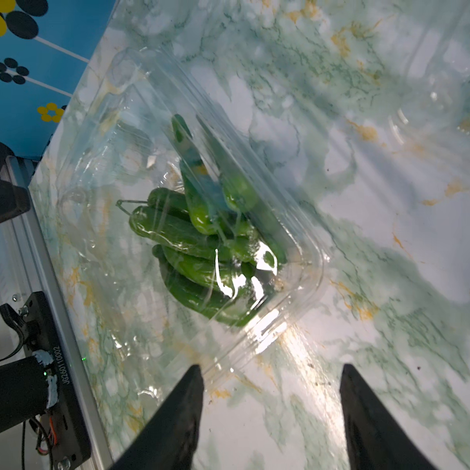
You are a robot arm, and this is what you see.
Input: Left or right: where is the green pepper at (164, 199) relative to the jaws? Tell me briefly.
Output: That's left.
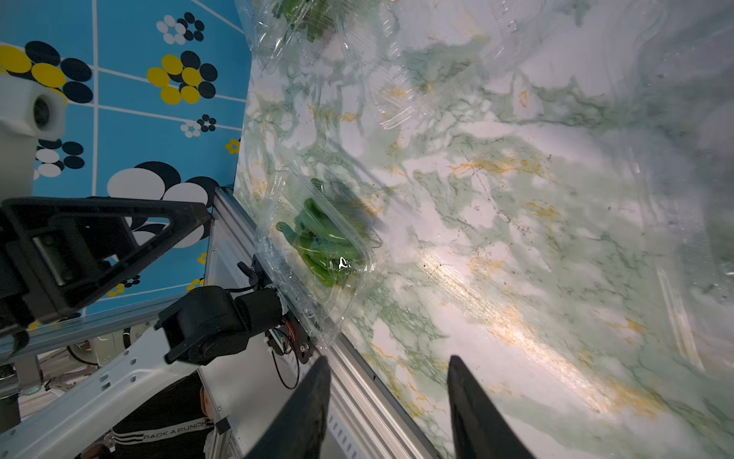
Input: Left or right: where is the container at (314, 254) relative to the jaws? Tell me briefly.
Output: That's left.
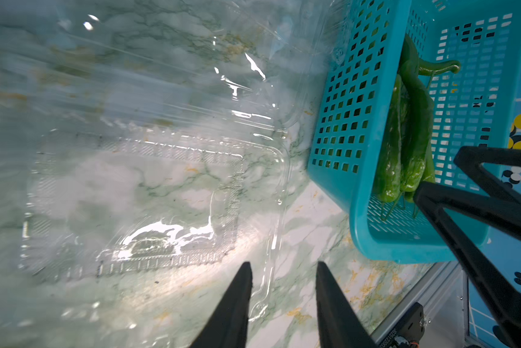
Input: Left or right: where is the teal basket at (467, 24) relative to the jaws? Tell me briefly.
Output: That's right.
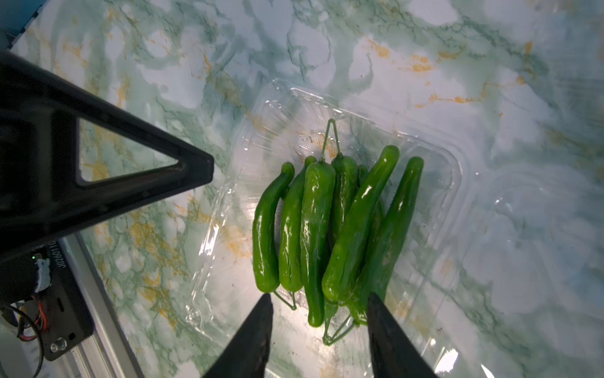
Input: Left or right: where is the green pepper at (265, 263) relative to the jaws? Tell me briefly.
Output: That's left.
